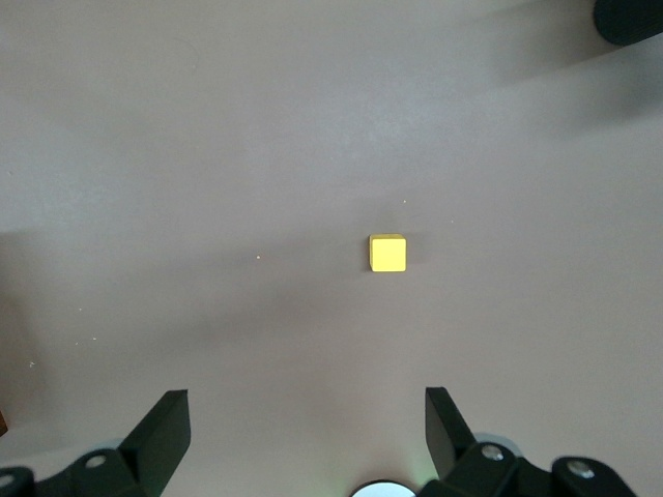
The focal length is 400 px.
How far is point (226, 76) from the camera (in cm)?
59.0
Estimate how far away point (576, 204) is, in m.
0.626
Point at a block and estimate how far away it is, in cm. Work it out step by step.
Position in the image: (388, 253)
Edge pixels: (387, 234), (387, 272)
Size in pixels = 272 - 234 = 38 px
Physical size ≈ 5.7 cm
Distance = focal length × physical size / size in pixels = 400 × 5.7 / 38 = 60.0 cm
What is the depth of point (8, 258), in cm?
64.4
